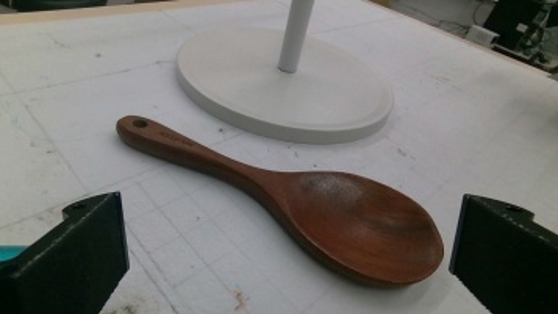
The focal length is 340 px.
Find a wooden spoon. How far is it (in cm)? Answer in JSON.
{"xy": [350, 219], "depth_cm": 19.5}
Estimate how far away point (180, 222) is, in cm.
18.6
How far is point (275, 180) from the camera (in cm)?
20.7
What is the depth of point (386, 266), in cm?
17.5
